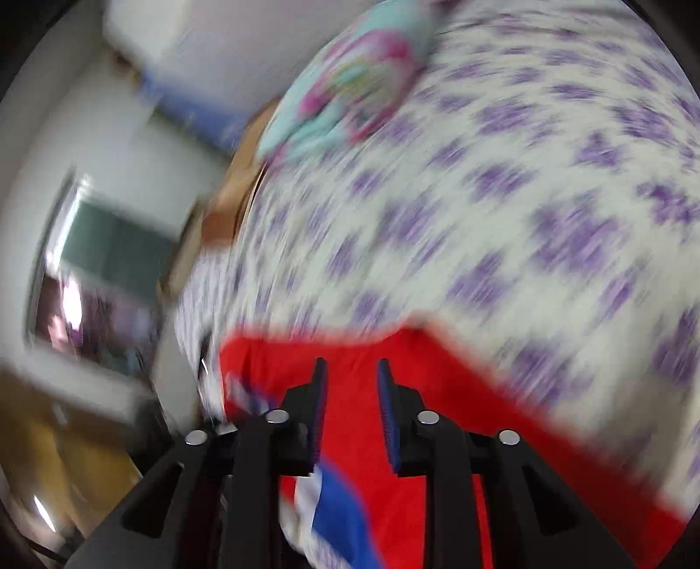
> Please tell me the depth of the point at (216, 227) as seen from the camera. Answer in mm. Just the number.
756
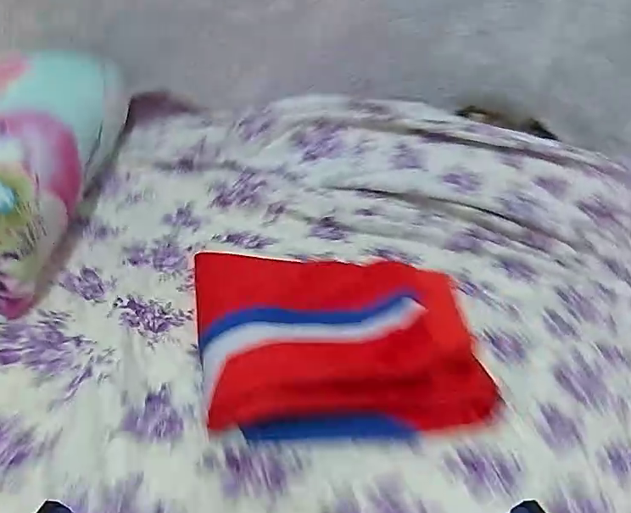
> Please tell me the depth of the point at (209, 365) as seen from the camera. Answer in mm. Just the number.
350
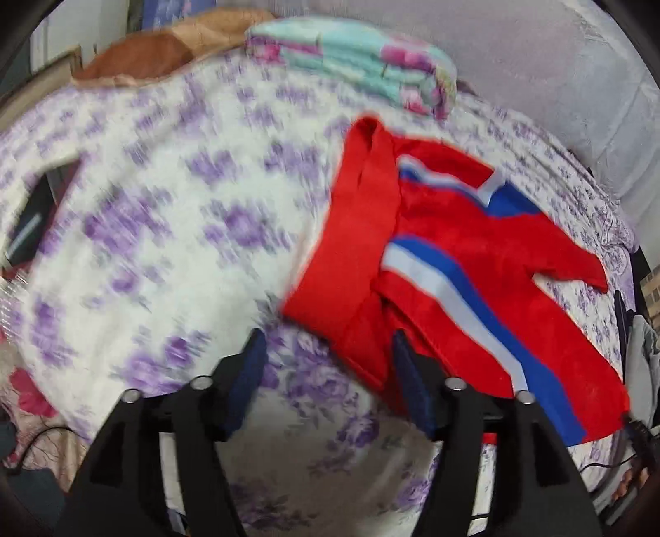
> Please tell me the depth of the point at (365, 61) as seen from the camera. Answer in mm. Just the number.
347
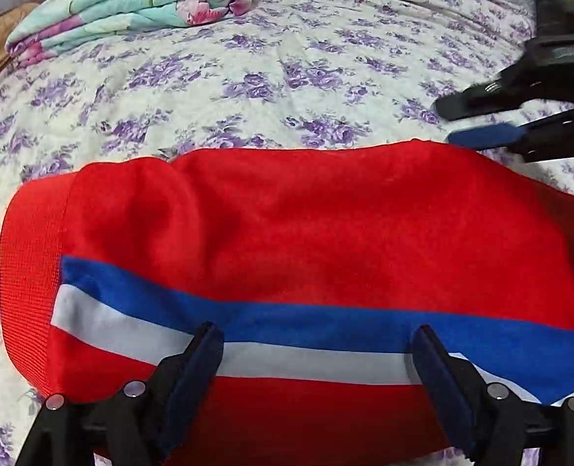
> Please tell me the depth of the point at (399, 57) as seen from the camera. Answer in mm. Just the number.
336
